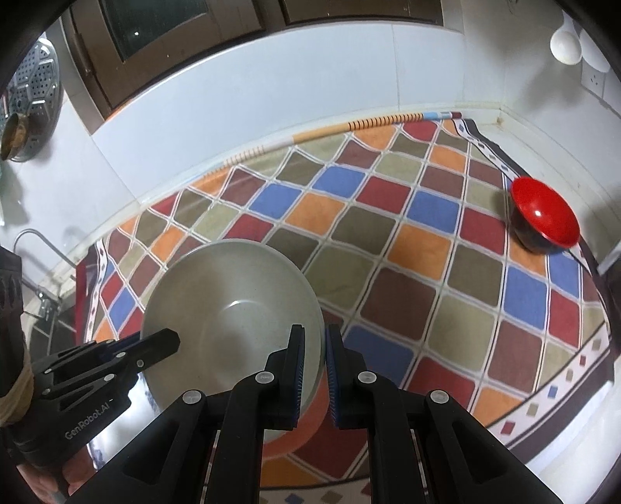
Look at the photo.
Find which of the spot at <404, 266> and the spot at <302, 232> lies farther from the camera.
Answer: Comparing the spot at <404, 266> with the spot at <302, 232>, the object at greater depth is the spot at <302, 232>.
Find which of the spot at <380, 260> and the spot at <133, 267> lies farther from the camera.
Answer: Comparing the spot at <380, 260> with the spot at <133, 267>, the object at greater depth is the spot at <133, 267>.
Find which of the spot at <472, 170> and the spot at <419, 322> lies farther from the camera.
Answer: Comparing the spot at <472, 170> with the spot at <419, 322>, the object at greater depth is the spot at <472, 170>.
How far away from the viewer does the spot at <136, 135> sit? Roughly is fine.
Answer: From the lens, the spot at <136, 135> is about 28 centimetres away.
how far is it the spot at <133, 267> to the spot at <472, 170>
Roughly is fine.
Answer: A straight line from the spot at <133, 267> to the spot at <472, 170> would be 62 centimetres long.
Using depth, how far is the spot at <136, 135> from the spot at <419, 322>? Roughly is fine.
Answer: The 3D distance between the spot at <136, 135> and the spot at <419, 322> comes to 50 centimetres.
